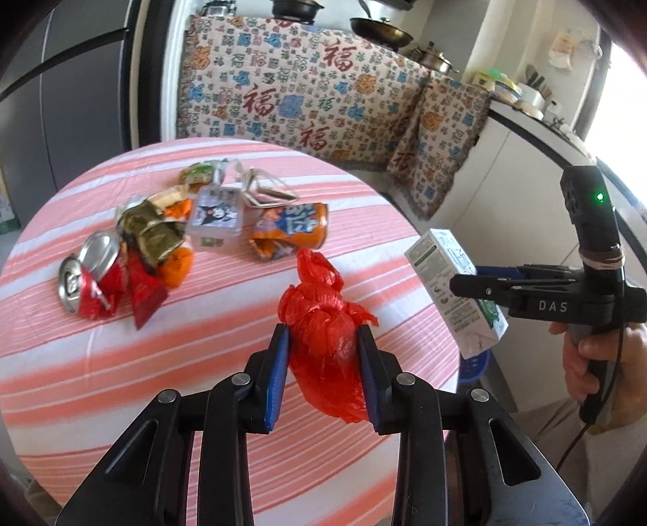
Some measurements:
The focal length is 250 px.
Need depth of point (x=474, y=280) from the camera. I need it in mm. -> Approx. 139mm
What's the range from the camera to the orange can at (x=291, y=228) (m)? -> Approx. 0.248m
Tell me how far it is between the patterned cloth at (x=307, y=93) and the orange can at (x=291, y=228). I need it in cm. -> Approx. 79.7cm
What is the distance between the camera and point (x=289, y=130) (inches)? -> Approx. 34.1in
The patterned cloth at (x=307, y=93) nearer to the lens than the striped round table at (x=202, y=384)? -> No
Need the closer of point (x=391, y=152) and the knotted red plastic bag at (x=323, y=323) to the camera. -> The knotted red plastic bag at (x=323, y=323)
